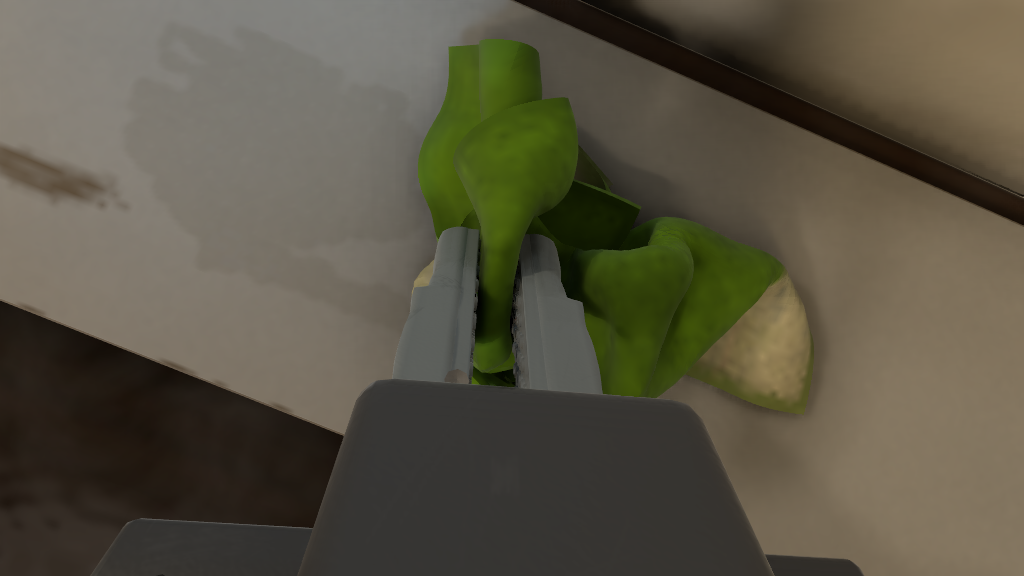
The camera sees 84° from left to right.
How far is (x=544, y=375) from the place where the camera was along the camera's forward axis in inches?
4.18

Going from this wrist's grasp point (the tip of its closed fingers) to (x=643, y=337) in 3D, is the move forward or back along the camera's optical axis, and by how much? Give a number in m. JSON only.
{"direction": "back", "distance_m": 0.027}

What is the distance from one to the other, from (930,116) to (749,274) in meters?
0.093

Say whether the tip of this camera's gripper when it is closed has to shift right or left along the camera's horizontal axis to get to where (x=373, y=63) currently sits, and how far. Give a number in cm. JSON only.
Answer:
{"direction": "left", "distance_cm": 4.0}

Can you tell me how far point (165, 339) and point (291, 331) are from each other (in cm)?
3.8

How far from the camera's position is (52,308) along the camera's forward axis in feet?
0.566

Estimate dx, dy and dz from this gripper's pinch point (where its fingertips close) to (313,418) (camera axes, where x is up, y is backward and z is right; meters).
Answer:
(-0.050, -0.008, -0.057)

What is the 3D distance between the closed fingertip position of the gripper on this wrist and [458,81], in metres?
0.054

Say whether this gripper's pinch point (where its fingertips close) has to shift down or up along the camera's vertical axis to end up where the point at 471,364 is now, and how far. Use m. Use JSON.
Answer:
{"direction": "down", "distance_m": 0.024}

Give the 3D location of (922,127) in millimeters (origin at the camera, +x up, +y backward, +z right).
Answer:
(56, -197, 143)

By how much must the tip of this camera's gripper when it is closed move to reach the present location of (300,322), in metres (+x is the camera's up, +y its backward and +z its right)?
(-0.020, -0.010, -0.062)

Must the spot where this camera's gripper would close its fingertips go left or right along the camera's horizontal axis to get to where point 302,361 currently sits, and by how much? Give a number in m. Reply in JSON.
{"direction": "left", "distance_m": 0.061}

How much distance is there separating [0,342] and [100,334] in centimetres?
3.6

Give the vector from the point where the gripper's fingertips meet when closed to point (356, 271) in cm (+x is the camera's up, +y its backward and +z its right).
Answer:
(-0.4, -1.2, -4.5)

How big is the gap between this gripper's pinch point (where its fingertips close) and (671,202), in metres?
0.065

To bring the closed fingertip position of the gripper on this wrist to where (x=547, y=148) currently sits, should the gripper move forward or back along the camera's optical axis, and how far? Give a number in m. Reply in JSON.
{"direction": "back", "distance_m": 0.032}

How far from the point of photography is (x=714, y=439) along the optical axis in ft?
0.610

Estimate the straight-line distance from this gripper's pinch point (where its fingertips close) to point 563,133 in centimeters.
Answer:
4.5

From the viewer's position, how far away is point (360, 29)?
0.185m

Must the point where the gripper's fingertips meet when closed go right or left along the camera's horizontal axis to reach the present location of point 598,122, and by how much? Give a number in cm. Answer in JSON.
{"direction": "right", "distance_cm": 3.4}
